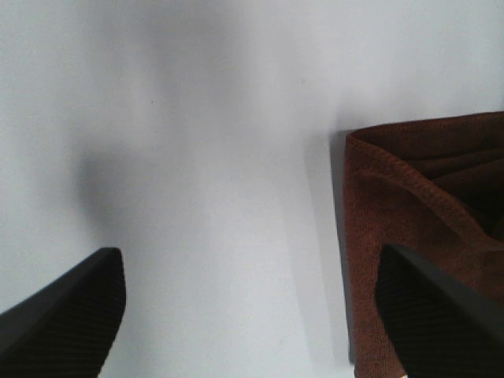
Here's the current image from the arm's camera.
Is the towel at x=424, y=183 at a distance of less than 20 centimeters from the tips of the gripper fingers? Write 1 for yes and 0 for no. 1
